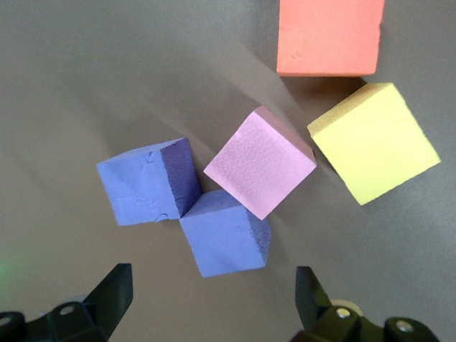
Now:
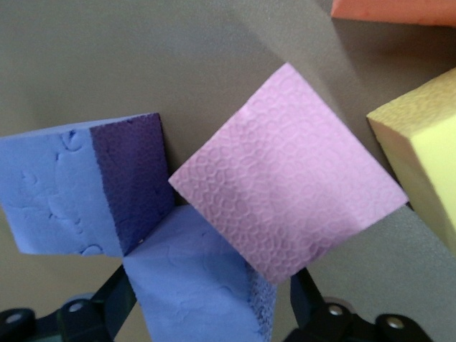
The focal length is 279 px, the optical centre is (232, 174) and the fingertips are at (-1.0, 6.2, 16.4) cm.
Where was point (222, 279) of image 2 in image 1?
[235, 222]
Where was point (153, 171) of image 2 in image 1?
[188, 172]
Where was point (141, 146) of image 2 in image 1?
[181, 157]
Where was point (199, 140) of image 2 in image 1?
[213, 151]
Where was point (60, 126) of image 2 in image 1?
[133, 149]
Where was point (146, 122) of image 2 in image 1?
[182, 143]
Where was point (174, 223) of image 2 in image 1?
[203, 201]
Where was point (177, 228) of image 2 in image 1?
[206, 202]
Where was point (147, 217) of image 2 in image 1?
[188, 198]
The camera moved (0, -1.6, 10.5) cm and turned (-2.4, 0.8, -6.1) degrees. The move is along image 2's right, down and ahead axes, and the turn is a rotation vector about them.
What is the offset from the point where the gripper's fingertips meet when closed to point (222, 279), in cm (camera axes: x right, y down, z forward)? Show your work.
In image 1: (235, 222)
Lens distortion: small
Corrected for the turn = (235, 222) rotated by (2.4, -0.8, 6.1) degrees = (227, 210)
Parallax in y = 210 - 279 = -69 px
Pixels from centre = 210 - 174 = 36 px
Depth = (focal length * move down - pixels from centre * move ahead) / parallax = (279 * (-1.6) - 36 * 10.5) / (-69) = (-446.4 - 378) / (-69) = -824.4 / (-69) = 11.9 cm
Right of the camera = (x - centre x) * depth / focal length = (222 - 232) * 11.9 / 279 = -0.4 cm
Down from the camera = (y - centre y) * depth / focal length = (279 - 174) * 11.9 / 279 = 4.5 cm
Offset = (right, down, depth) - fingertips = (-0.4, 4.5, 11.9) - (-1.0, 6.2, 16.4) = (0.6, -1.7, -4.5) cm
If I closed now, would that point be between the fingertips? no
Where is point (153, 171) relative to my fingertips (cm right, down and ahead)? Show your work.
In image 1: (188, 172)
Lens distortion: small
Corrected for the turn = (188, 172) rotated by (2.4, -0.8, 6.1) degrees = (185, 155)
Parallax in x = 185 - 153 = 32 px
Pixels from centre = 185 - 232 = -47 px
Depth = (focal length * move right - pixels from centre * move ahead) / parallax = (279 * 0 - (-47) * 10.5) / 32 = (0 - (-493.5)) / 32 = 493.5 / 32 = 15.4 cm
Right of the camera = (x - centre x) * depth / focal length = (153 - 232) * 15.4 / 279 = -4.4 cm
Down from the camera = (y - centre y) * depth / focal length = (171 - 174) * 15.4 / 279 = -0.2 cm
Offset = (right, down, depth) - fingertips = (-4.4, -0.2, 15.4) - (-1.0, 6.2, 16.4) = (-3.4, -6.4, -1.0) cm
If I closed now, would that point be between the fingertips? no
